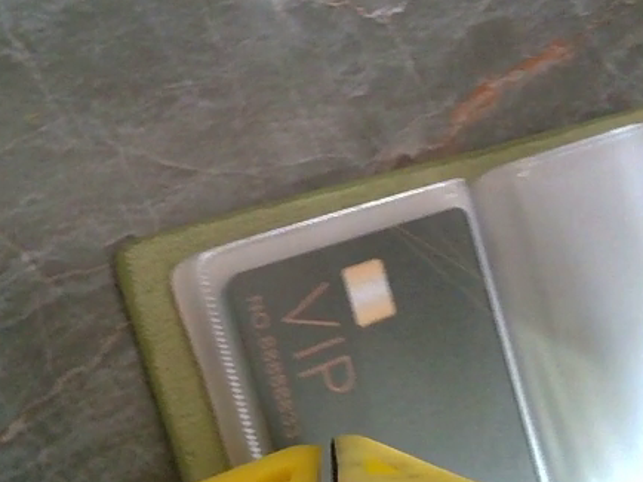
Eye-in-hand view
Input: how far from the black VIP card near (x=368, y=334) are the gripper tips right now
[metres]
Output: 0.026 metres, roughly.
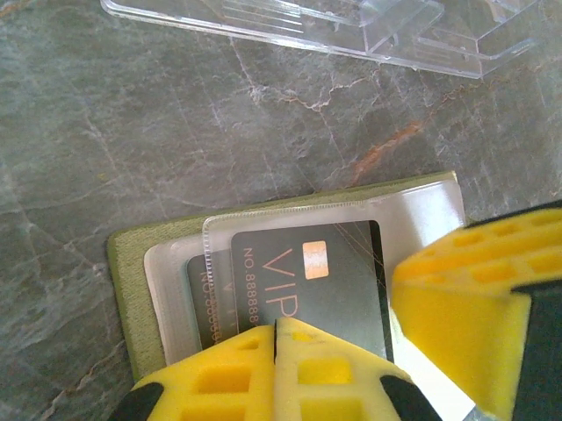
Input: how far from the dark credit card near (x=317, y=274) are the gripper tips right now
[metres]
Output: 0.024 metres, roughly.
